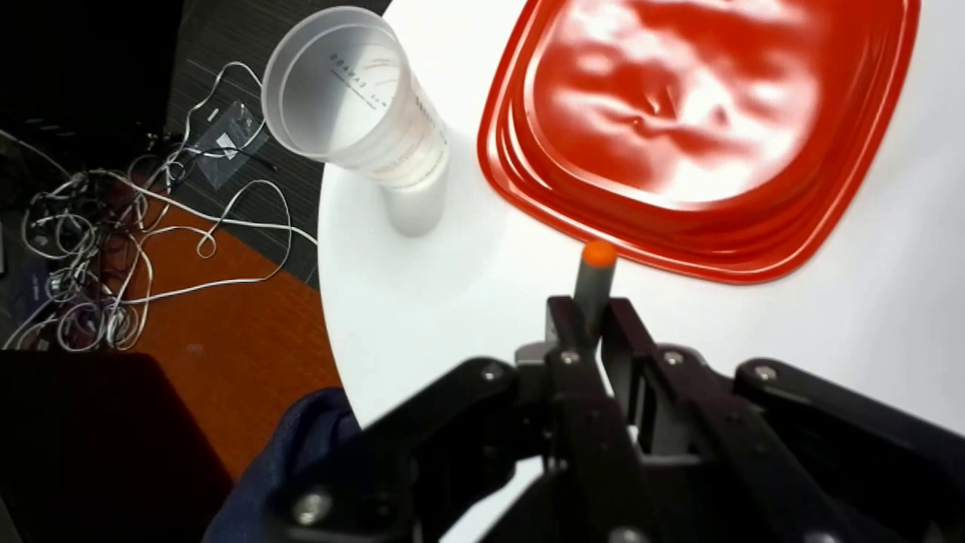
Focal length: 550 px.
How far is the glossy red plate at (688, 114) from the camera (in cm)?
34.3
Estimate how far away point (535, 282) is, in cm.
37.9
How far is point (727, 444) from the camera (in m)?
0.090
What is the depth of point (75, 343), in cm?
147.1
